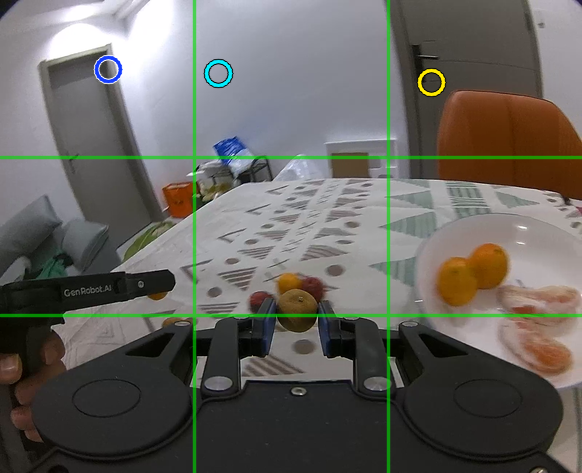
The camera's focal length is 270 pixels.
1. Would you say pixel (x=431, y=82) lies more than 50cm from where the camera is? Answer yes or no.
yes
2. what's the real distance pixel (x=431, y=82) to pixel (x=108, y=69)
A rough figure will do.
roughly 279cm
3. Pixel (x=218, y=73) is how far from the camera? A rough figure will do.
roughly 173cm
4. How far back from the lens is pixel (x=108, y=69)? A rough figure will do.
roughly 176cm
